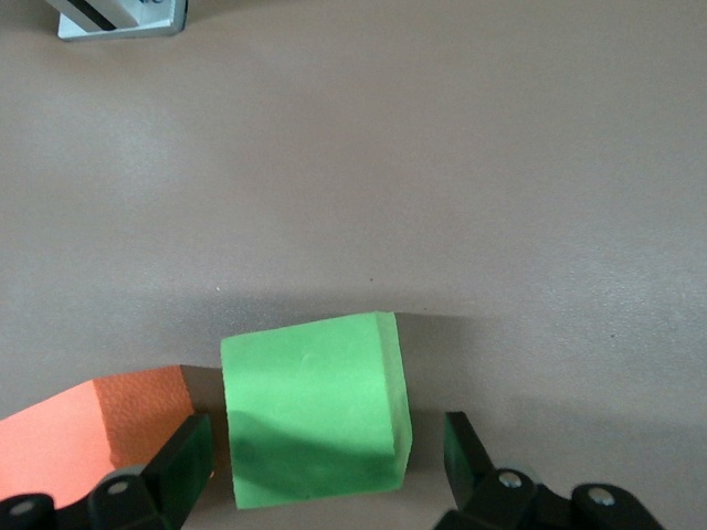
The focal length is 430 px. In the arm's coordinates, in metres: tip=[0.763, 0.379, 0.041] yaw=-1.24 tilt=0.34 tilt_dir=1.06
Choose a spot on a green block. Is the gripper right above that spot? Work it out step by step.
Green block: pixel (320, 427)
Where the gripper would land: (328, 422)
Error right in the image ≈ 0.004 m
Error up in the image ≈ 0.003 m
Image right, in the arm's axes = (cos(yaw), sin(yaw)) = (cos(-1.24), sin(-1.24)) = (0.325, -0.946)
Image up, in the arm's axes = (-sin(yaw), cos(yaw)) = (0.946, 0.325)
Move = error right × image right + error up × image up = 0.004 × (0.325, -0.946) + 0.003 × (0.946, 0.325) = (0.004, -0.003) m
New position = tip + move = (0.763, 0.379) + (0.004, -0.003) = (0.767, 0.376) m
Distance to move = √(0.004² + (-0.003)²) = 0.005 m
Lined up (within 0.02 m)? 0.005 < 0.02, so yes
